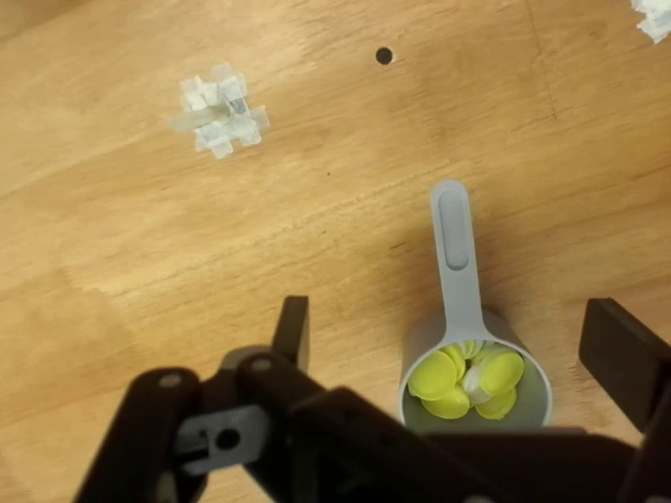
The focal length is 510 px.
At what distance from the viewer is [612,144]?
293 mm

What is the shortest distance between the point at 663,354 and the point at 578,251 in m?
0.21

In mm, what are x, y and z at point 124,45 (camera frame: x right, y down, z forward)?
(-122, -119, 299)

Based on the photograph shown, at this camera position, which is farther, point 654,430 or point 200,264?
point 200,264

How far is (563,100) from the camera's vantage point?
0.29m

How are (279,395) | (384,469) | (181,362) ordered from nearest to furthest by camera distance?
(384,469) → (279,395) → (181,362)

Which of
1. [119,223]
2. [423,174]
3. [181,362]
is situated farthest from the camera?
[181,362]

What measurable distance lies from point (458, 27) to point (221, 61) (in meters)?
0.13

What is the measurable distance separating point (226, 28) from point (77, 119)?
108 mm

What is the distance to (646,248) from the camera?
31.2cm

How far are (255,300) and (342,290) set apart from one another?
6.0cm

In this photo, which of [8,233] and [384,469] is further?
[8,233]

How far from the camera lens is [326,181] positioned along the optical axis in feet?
1.03

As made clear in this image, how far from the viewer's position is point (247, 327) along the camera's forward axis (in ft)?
1.16

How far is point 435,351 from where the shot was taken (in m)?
0.28

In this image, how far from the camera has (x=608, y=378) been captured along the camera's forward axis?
5.63 inches

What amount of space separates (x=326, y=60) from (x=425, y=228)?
0.12 metres

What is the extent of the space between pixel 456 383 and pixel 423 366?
2.9cm

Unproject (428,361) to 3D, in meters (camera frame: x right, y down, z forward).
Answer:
(0.056, 0.066, 0.306)

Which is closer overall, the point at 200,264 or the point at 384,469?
the point at 384,469

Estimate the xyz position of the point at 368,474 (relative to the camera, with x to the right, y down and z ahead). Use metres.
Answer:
(0.005, 0.035, 0.079)

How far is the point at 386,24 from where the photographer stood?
0.28 meters

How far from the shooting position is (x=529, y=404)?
306 mm
